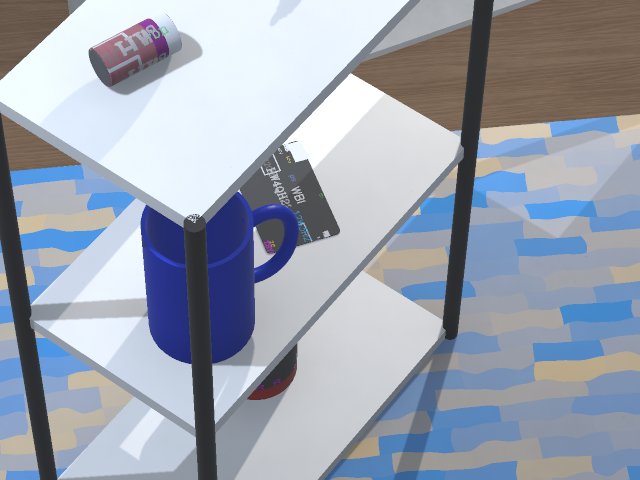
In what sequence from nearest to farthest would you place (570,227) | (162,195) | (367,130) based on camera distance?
(162,195) → (367,130) → (570,227)

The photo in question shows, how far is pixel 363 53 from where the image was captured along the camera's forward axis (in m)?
1.45

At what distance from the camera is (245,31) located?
1.45 m

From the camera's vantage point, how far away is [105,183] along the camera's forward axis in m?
1.99

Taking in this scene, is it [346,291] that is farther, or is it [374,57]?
[374,57]

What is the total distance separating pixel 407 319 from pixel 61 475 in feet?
0.99

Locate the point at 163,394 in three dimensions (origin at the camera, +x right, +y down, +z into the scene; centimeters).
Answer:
(-10.3, 10.2, 157.7)

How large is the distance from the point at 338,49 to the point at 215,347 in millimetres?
242

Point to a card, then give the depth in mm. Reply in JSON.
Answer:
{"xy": [292, 191], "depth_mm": 1674}

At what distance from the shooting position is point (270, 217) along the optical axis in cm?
154.7

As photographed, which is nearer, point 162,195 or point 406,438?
point 162,195

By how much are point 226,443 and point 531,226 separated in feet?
1.07

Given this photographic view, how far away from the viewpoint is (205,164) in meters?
1.39

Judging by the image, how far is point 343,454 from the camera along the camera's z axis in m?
1.83

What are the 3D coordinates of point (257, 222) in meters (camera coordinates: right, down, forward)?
(-0.040, -0.011, 1.545)

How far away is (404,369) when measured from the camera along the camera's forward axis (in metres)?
1.87

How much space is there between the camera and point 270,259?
1.60m

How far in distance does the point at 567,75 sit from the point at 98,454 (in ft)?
4.84
